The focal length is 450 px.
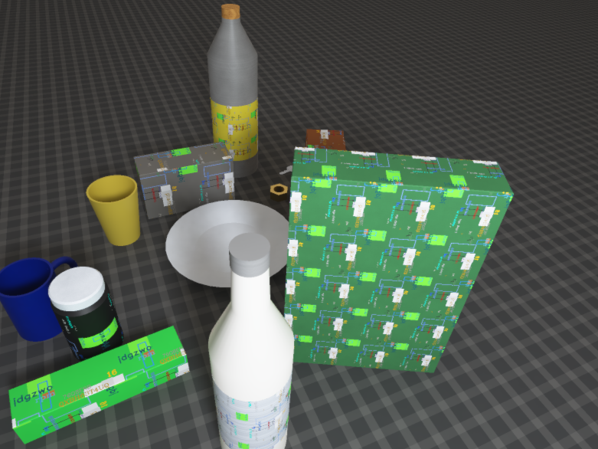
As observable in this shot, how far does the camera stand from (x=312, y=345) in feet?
1.886

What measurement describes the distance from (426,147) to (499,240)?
1.045 ft

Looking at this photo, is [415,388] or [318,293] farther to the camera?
[415,388]

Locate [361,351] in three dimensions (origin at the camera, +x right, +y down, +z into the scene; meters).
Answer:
(0.080, 0.161, 0.577)

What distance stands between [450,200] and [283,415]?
0.867ft

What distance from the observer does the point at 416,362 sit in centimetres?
58.5

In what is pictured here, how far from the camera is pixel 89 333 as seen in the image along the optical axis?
0.541 m

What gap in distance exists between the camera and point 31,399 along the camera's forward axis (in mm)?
502

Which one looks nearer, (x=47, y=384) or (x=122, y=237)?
(x=47, y=384)

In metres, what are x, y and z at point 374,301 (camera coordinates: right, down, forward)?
(0.086, 0.087, 0.513)

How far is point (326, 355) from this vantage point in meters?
0.587

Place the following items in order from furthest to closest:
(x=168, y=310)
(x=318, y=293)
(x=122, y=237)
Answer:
(x=122, y=237) > (x=168, y=310) > (x=318, y=293)

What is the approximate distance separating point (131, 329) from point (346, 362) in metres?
0.297

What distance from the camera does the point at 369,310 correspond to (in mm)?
524

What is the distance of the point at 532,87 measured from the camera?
1.345m

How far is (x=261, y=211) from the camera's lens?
0.811 metres

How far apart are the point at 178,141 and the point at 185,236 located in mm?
332

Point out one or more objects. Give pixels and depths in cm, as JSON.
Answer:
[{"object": "nut", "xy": [279, 192], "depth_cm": 85.4}, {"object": "mug", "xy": [34, 304], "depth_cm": 56.2}, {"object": "jar", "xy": [86, 312], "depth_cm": 52.1}, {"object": "cup", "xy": [117, 213], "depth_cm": 69.5}]
